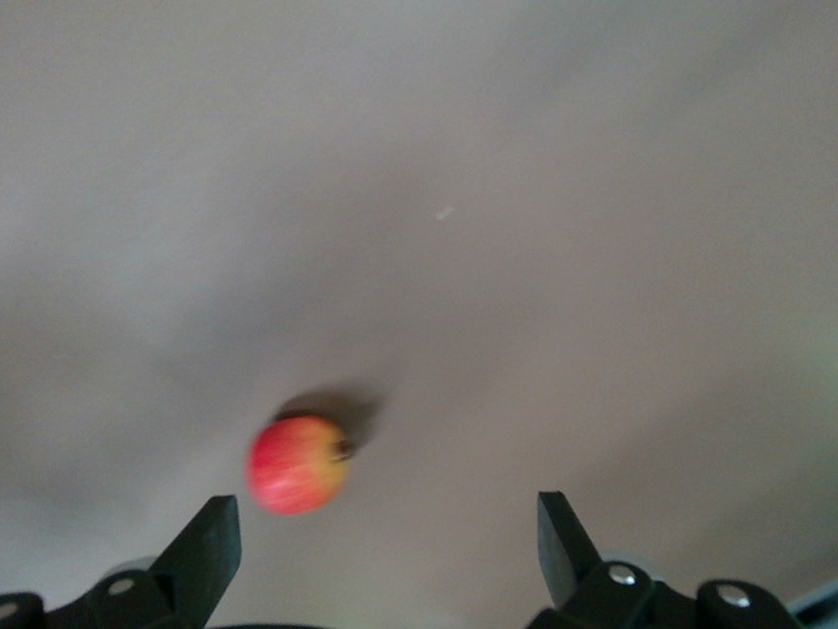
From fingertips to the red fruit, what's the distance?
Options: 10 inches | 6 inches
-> 10 inches
